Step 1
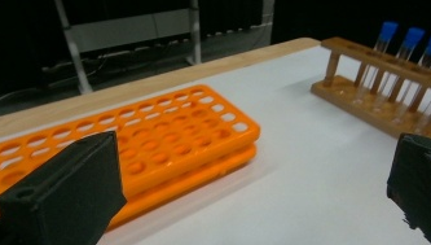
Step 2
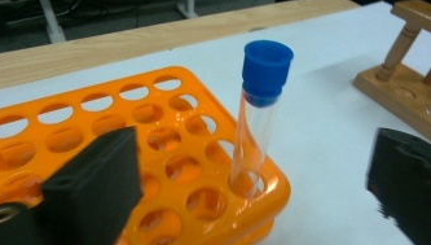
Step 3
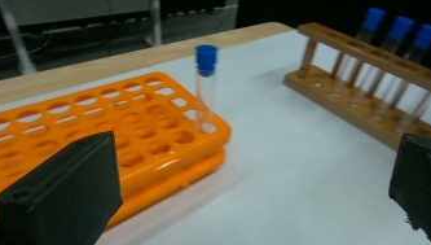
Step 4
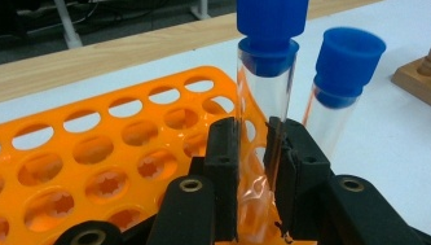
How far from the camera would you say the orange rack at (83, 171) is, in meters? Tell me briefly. Its depth is about 0.12m.
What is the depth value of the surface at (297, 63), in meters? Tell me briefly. Close to 0.28m.
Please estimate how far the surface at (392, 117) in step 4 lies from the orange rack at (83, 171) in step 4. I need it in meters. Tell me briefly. Roughly 0.23m in a straight line.
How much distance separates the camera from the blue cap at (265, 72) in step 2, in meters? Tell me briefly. Depth: 0.09m.
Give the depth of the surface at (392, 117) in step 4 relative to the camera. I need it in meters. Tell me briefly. Roughly 0.23m.
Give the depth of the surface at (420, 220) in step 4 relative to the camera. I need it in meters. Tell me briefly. Its depth is about 0.16m.
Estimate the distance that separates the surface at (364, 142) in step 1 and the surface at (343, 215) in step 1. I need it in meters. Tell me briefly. They're about 0.13m apart.
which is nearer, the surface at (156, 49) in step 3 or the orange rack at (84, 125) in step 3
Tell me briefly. It's the orange rack at (84, 125) in step 3.
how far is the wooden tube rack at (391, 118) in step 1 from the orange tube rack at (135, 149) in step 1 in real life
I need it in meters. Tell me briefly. The distance is about 0.33m.
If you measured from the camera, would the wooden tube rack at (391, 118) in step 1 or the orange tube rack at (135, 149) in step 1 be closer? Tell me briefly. The orange tube rack, it seems.
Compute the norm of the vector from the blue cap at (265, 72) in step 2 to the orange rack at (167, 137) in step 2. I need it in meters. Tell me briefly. My estimate is 0.08m.
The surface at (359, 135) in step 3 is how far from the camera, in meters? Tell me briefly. The depth is 0.33m.
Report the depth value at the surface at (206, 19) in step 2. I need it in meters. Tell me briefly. Its depth is about 0.42m.
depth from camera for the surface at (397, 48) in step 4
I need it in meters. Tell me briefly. Its depth is about 0.31m.
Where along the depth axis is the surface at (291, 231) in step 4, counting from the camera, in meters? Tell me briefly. Close to 0.08m.
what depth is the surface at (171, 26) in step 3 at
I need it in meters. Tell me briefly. Maybe 2.23m.
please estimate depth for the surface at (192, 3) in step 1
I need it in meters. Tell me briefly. The surface at (192, 3) in step 1 sits about 1.78m away.
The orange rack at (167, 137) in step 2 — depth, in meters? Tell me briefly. Around 0.16m.
